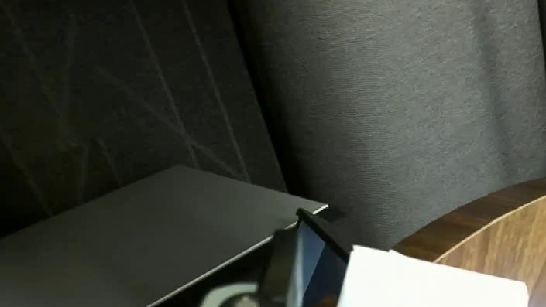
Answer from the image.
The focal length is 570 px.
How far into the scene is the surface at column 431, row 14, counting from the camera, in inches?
about 41.6 in
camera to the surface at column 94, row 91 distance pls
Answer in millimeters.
about 1111 mm
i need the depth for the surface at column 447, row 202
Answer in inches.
about 45.2 in
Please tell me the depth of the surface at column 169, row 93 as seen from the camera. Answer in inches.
about 46.6 in
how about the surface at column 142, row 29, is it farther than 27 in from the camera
yes
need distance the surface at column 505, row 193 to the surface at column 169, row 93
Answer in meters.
about 0.975 m
